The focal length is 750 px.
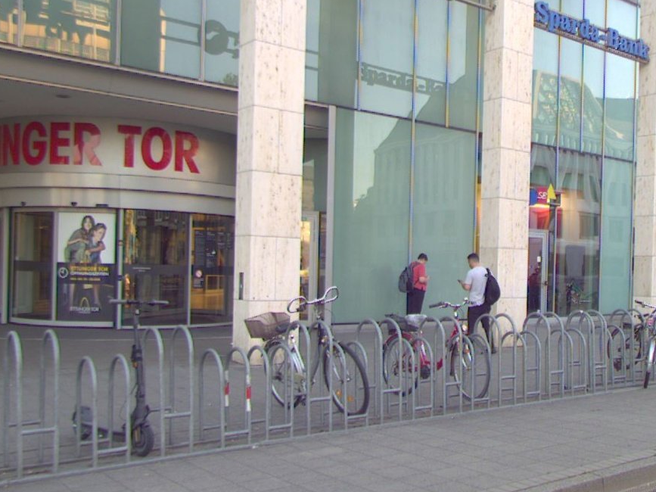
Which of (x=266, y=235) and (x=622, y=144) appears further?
(x=622, y=144)

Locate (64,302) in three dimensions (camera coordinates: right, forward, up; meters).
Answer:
(-5.31, 16.17, -1.13)

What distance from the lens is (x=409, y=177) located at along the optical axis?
1688cm

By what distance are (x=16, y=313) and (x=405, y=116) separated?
10311 mm

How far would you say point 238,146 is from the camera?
37.5ft

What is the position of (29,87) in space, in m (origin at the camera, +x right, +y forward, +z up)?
(-5.05, 13.74, 2.60)

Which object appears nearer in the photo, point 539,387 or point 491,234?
point 539,387

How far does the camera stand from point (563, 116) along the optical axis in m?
19.7

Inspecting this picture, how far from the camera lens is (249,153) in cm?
1119

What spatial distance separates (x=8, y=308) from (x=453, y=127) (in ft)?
38.9

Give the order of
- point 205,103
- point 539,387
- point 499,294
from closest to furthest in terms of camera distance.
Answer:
1. point 539,387
2. point 499,294
3. point 205,103

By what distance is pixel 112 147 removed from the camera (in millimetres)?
15725

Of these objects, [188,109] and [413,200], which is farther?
[413,200]

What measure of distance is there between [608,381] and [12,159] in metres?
12.4

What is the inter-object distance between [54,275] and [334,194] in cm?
595

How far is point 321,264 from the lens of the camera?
17.1 m

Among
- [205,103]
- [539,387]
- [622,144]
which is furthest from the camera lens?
[622,144]

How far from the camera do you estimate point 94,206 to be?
16.1 m

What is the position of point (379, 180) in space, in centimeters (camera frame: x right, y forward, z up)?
(115, 1639, 137)

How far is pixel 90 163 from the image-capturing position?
15689 millimetres

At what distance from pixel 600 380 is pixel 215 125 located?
9.96 meters

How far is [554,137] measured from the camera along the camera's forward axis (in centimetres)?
1951

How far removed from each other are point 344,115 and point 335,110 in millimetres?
240
